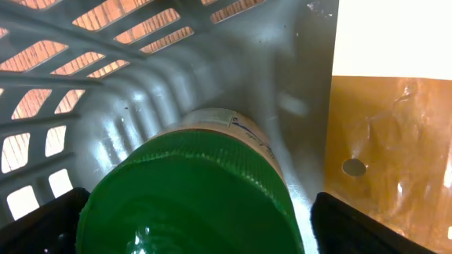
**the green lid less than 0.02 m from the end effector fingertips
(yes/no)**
No

